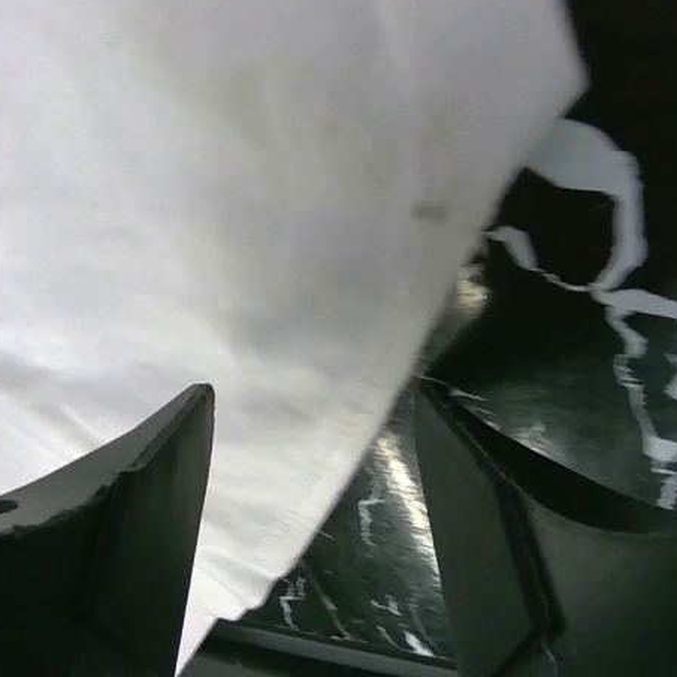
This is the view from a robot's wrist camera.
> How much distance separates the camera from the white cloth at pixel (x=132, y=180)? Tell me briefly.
6.0 in from the camera.
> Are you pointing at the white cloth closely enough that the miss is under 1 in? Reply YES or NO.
NO
